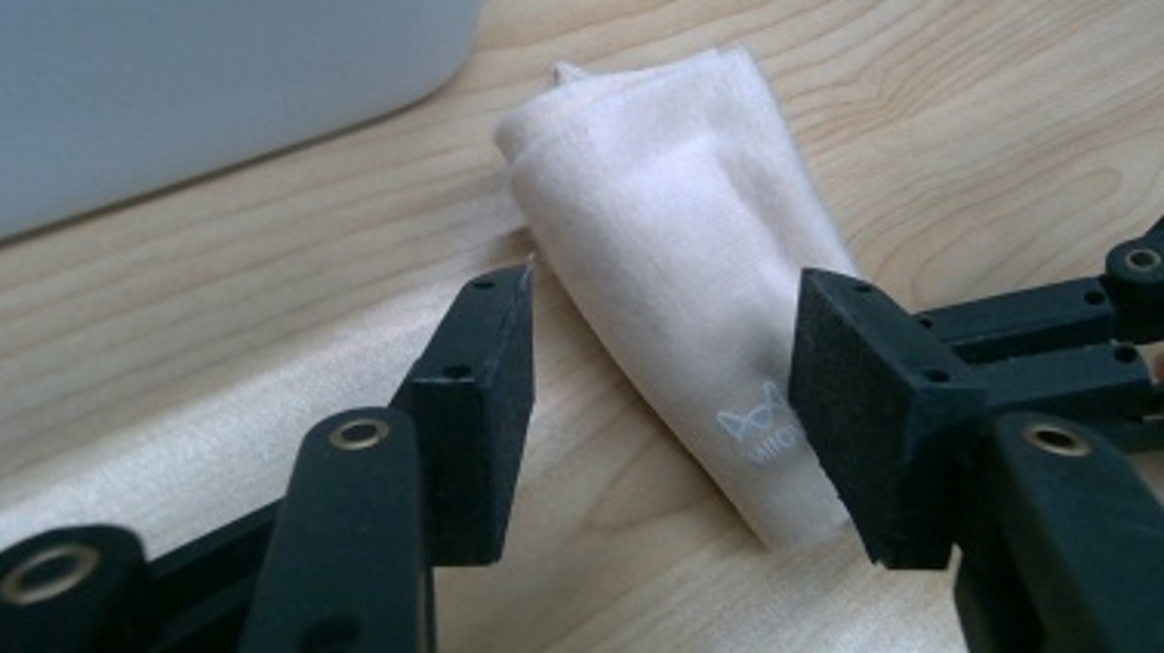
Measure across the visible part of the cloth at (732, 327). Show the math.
True size ≈ 7.8 cm
Edges: (609, 75), (832, 531)
Size in pixels = √((832 - 609)² + (531 - 75)²) = 508 px
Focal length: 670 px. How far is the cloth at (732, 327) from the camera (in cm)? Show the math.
Distance = focal length · true size / size in pixels = 670 · 7.8 / 508 = 10.3 cm
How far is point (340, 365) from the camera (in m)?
0.120
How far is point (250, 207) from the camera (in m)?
0.132
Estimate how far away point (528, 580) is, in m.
0.108
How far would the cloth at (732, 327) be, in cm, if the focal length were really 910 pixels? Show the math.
Distance = focal length · true size / size in pixels = 910 · 7.8 / 508 = 14.0 cm
